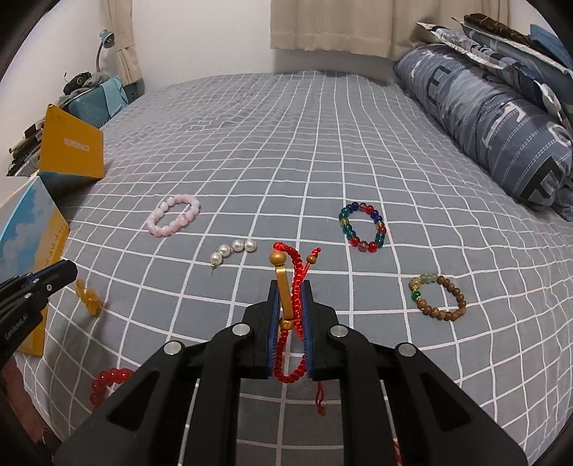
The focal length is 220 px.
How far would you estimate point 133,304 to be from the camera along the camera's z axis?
0.17 metres

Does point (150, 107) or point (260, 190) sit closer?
point (260, 190)

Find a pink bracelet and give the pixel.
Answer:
(174, 215)

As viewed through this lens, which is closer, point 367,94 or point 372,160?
point 372,160

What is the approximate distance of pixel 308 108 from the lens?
601 millimetres

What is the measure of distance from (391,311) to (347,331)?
119mm

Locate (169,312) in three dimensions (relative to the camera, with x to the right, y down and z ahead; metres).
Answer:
(-0.108, 0.070, 0.164)

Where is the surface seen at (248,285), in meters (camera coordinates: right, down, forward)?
(-0.039, 0.046, 0.186)

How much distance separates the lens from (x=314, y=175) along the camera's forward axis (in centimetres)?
31.6

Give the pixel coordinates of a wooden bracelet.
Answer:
(439, 298)

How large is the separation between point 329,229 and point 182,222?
0.17m

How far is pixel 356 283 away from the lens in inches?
7.40

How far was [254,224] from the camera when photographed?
239 mm

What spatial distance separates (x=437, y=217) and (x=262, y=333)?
10.65 inches

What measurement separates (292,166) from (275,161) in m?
0.04

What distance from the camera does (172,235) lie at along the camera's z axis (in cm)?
22.5

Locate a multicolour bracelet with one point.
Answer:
(362,227)

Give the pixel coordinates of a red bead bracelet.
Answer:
[107,380]

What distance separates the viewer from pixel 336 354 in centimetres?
6.6

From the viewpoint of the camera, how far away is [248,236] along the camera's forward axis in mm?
227

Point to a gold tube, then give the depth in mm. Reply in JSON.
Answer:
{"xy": [285, 290], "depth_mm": 104}
